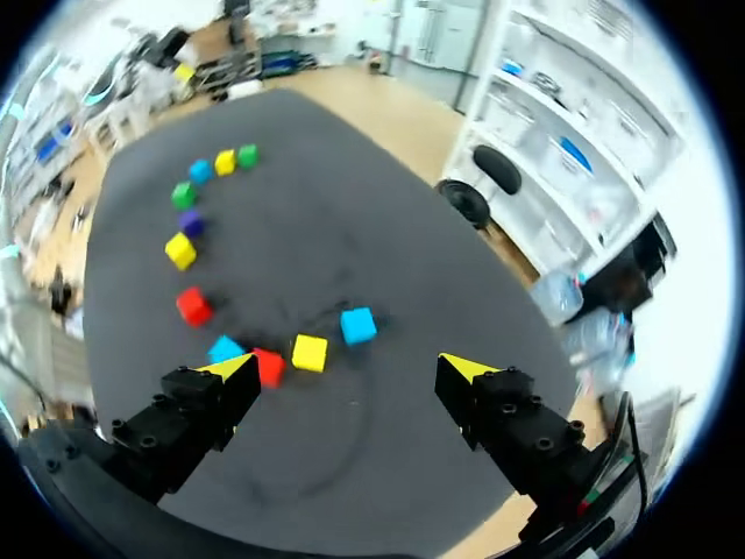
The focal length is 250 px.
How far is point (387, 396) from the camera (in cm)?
24.6
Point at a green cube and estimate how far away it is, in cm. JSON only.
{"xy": [184, 192], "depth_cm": 31.9}
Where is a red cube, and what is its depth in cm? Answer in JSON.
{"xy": [192, 305], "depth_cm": 23.2}
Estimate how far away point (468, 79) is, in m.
2.307
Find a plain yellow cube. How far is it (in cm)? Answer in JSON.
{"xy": [226, 157], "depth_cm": 37.6}
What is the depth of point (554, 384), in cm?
26.6
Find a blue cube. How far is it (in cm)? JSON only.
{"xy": [357, 323], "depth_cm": 25.4}
